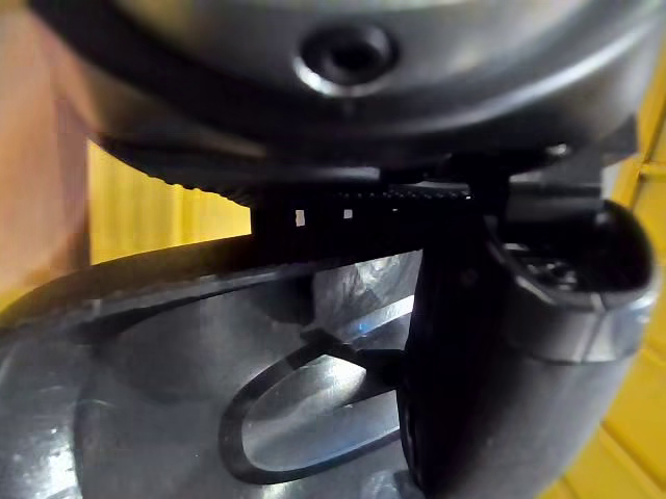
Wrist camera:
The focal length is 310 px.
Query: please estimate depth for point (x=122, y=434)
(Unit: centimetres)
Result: 8.9
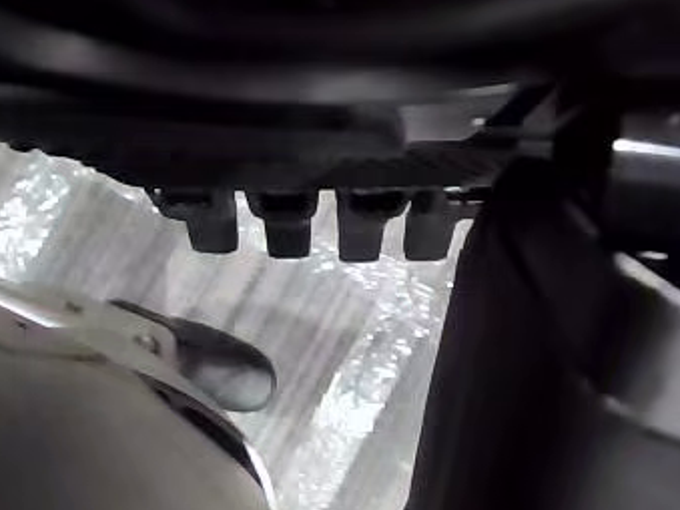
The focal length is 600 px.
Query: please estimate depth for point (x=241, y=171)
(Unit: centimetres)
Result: 7.7
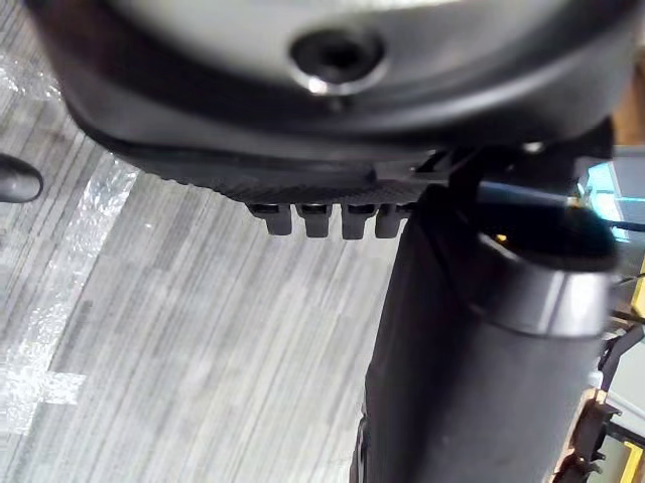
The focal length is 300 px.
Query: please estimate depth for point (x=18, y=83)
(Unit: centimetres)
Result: 45.1
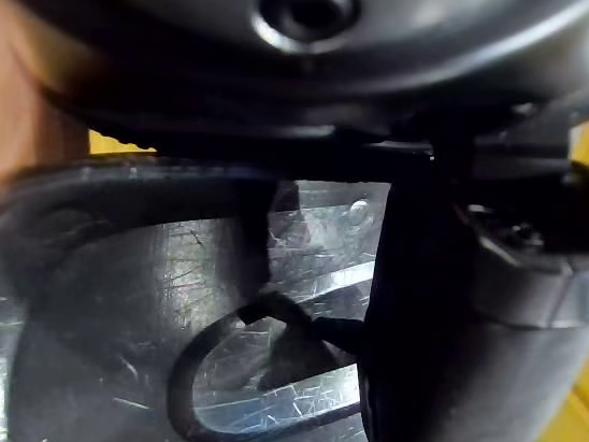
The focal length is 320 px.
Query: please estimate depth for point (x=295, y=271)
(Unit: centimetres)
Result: 10.2
